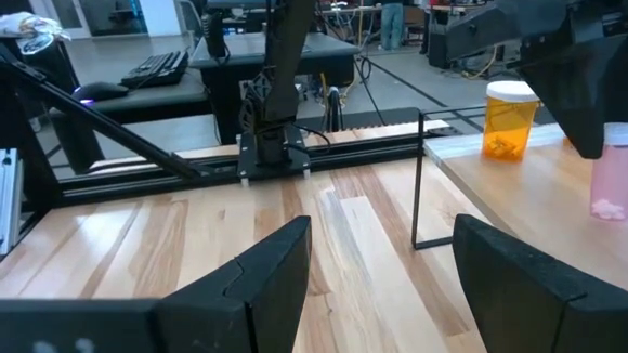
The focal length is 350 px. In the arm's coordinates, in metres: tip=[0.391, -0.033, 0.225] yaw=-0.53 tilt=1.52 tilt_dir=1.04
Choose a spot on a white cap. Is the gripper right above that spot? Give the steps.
White cap: at (624, 134)
Spot straight below the gripper: below the picture
Offset right in the picture ≈ 0.155 m
Offset up in the picture ≈ 0.109 m
Picture right, in the arm's axes = (cos(yaw), sin(yaw)) = (cos(-0.53), sin(-0.53)) = (0.863, -0.506)
Picture up, in the arm's axes = (-sin(yaw), cos(yaw)) = (0.506, 0.863)
Move = offset right × picture right + offset up × picture up = 0.155 × (0.863, -0.506) + 0.109 × (0.506, 0.863) = (0.189, 0.016) m
Target = tip + move = (0.391, -0.033) + (0.189, 0.016) = (0.580, -0.017) m
Distance to move = √(0.189² + 0.016²) = 0.190 m
Lined up (within 0.02 m)? 0.190 ≥ 0.02, so no
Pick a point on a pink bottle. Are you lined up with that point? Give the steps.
Pink bottle: at (614, 168)
Spot straight below the gripper: below the picture
Offset right in the picture ≈ 0.157 m
Offset up in the picture ≈ 0.113 m
Picture right, in the arm's axes = (cos(yaw), sin(yaw)) = (cos(-0.53), sin(-0.53)) = (0.863, -0.506)
Picture up, in the arm's axes = (-sin(yaw), cos(yaw)) = (0.506, 0.863)
Move = offset right × picture right + offset up × picture up = 0.157 × (0.863, -0.506) + 0.113 × (0.506, 0.863) = (0.193, 0.018) m
Target = tip + move = (0.391, -0.033) + (0.193, 0.018) = (0.584, -0.015) m
Distance to move = √(0.193² + 0.018²) = 0.194 m
Lined up (within 0.02 m)? 0.194 ≥ 0.02, so no
